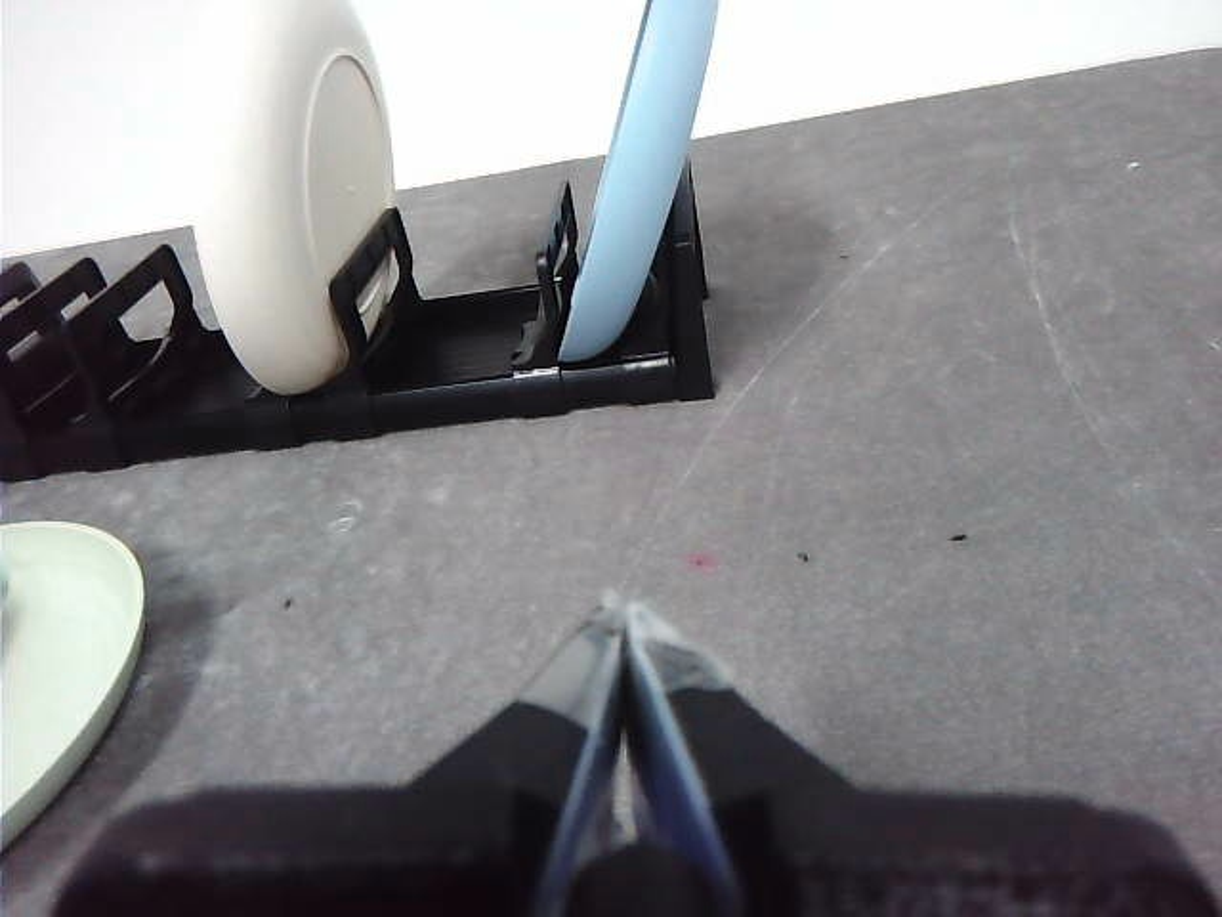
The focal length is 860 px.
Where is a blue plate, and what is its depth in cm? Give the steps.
Position in the image: (650, 172)
Endpoints: (601, 172), (675, 191)
Apparent size = sqrt((675 - 601)**2 + (191 - 172)**2) = 76 px
Real size ~ 2.9 cm
Depth = focal length * real size / apparent size = 860 * 2.9 / 76 = 32.8 cm
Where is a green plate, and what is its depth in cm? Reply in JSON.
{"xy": [67, 640], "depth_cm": 33.0}
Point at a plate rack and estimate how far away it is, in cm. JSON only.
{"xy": [478, 352], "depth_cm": 45.9}
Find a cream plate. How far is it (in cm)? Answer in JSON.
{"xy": [298, 180], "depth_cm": 34.7}
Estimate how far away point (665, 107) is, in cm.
30.5
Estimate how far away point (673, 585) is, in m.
0.30
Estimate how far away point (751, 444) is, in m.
0.36
